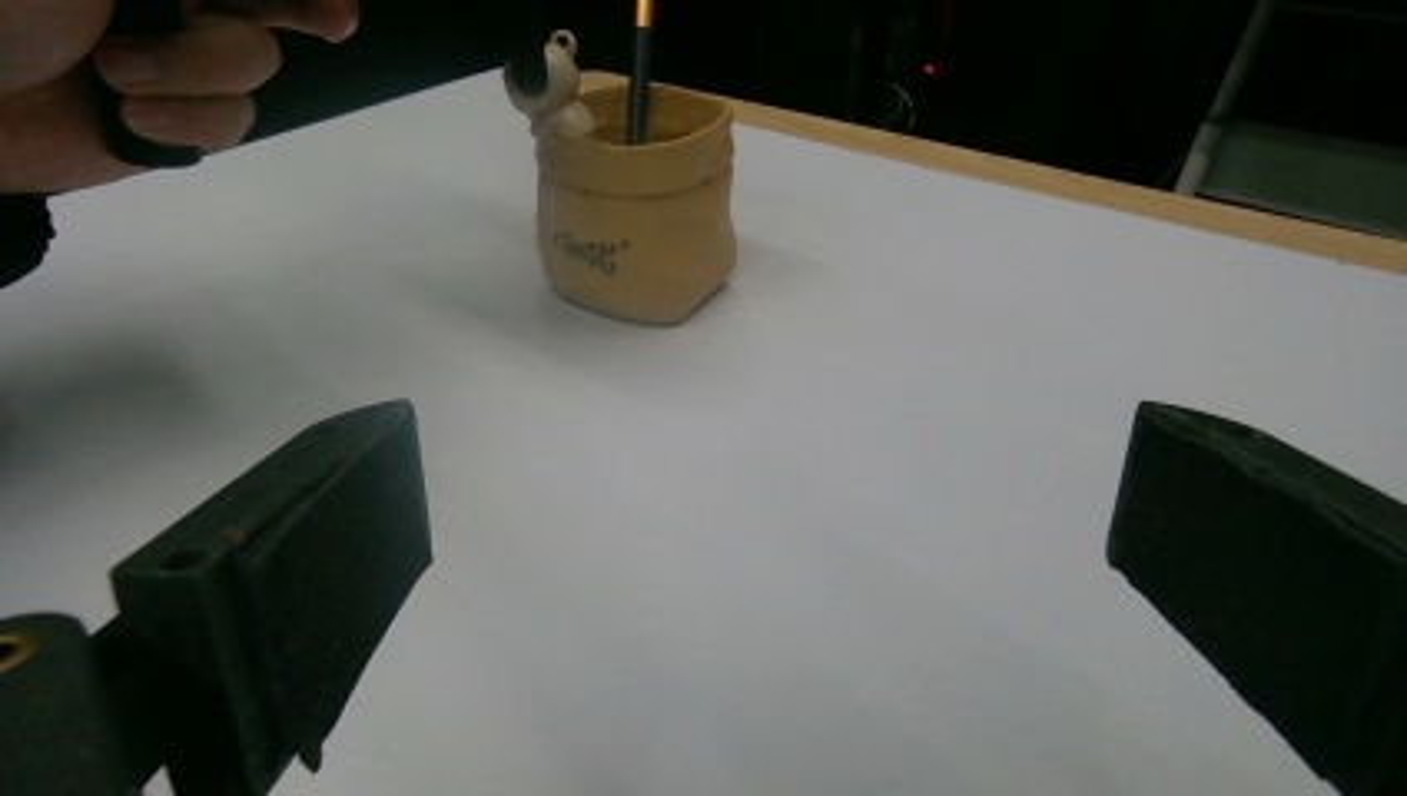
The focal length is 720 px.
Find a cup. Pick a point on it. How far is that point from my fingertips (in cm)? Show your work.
Where the fingertips would meet: at (759, 440), depth ≈ 11.2 cm
Cup: at (642, 227), depth ≈ 27.0 cm
Ahead = object depth − fingertip depth = 27.0 − 11.2 = 15.8 cm
Right of the fingertips ≈ -3.1 cm
Down from the fingertips ≈ -7.0 cm
Distance = √(ahead² + right² + down²) = √(15.8² + (-3.1)² + (-7.0)²) = 17.6 cm
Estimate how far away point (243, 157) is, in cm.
47.1
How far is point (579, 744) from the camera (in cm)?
16.5
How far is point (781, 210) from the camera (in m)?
0.386
